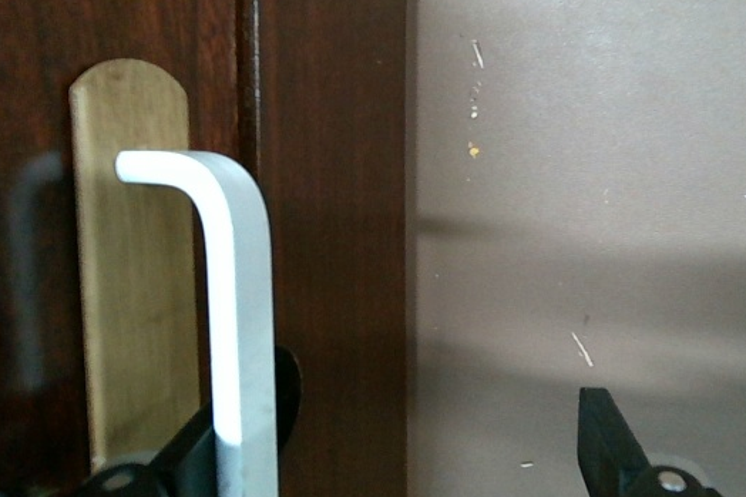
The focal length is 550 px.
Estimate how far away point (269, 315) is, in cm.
12.8
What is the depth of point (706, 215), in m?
0.224
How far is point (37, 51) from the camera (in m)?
0.110
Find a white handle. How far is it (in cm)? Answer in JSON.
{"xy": [225, 195], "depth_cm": 11.9}
